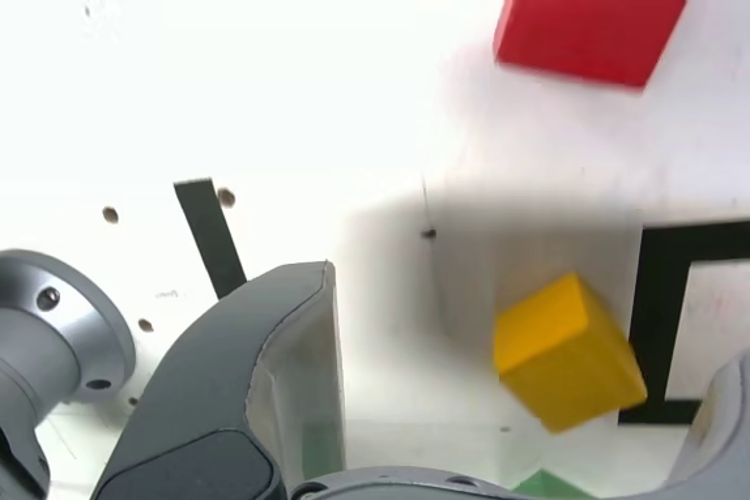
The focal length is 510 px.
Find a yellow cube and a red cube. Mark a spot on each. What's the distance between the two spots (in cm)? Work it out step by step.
Yellow cube: pixel (565, 359), depth ~ 18.7 cm
Red cube: pixel (595, 39), depth ~ 13.0 cm
Offset in the image plane ~ 8.9 cm
Depth offset = 18.7 - 13.0 = 5.7 cm
Straight-line distance = sqrt(offset in the image plane**2 + depth offset**2) = sqrt(8.9**2 + 5.7**2) = 10.6 cm
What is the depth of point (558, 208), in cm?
19.6
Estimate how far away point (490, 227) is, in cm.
20.8
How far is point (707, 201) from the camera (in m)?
0.183
